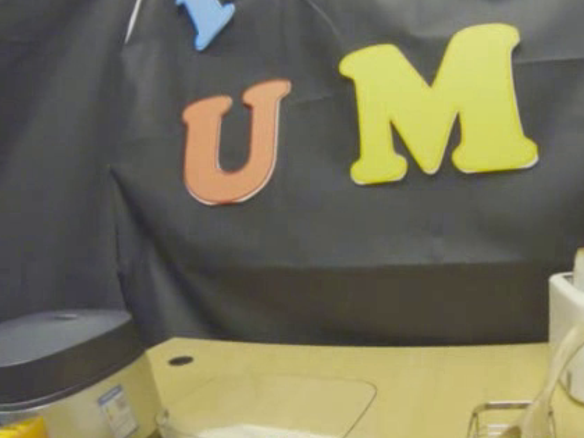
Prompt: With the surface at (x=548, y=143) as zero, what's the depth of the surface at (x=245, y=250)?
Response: The gap is 35.0 centimeters.

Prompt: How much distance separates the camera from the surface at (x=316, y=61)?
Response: 95.5 centimeters.

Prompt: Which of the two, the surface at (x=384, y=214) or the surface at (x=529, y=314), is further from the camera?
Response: Looks like the surface at (x=384, y=214).

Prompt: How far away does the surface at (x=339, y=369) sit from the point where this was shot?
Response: That's 76.4 centimeters.

